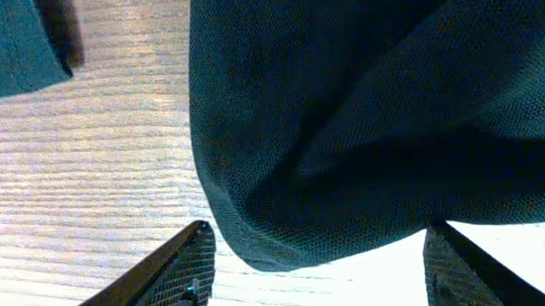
**Shift needed to aim at the black cloth seen at (428, 41), excluding any forward motion?**
3.2 cm to the right, 4.6 cm up

**For this image, determine the depth of the black cloth seen at (428, 41).**
9.6 cm

